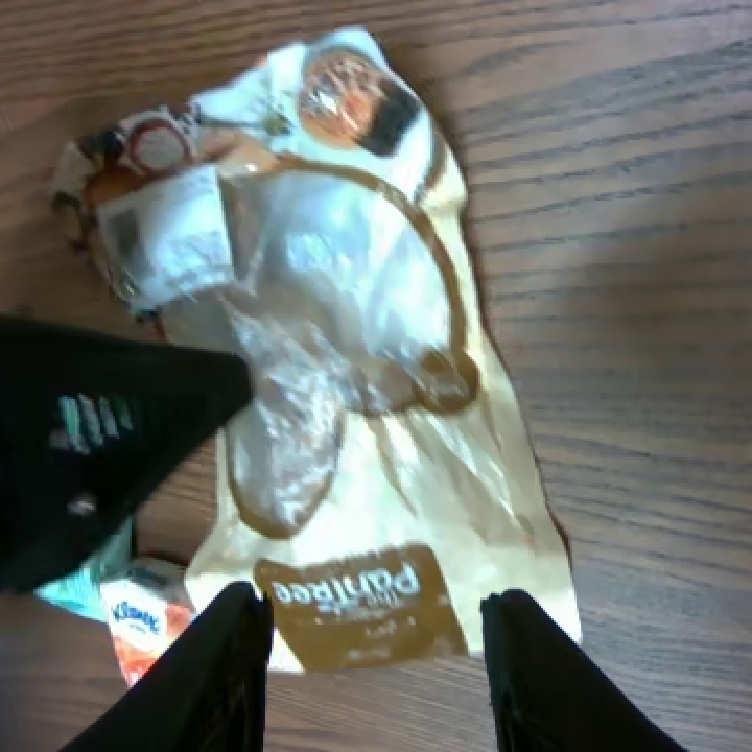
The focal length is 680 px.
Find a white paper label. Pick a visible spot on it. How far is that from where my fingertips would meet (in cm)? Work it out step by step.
Where the fingertips would meet: pixel (394, 622), depth: about 9.5 cm
White paper label: pixel (161, 222), depth: about 22.9 cm
Ahead = object depth - fingertip depth = 22.9 - 9.5 = 13.4 cm
Right of the fingertips: about -7.9 cm
Down from the fingertips: about -8.6 cm
Distance = sqrt(ahead^2 + right^2 + down^2) = sqrt(13.4^2 + (-7.9)^2 + (-8.6)^2) = 17.8 cm
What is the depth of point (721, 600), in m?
0.224
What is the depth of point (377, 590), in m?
0.252
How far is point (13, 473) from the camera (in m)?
0.174
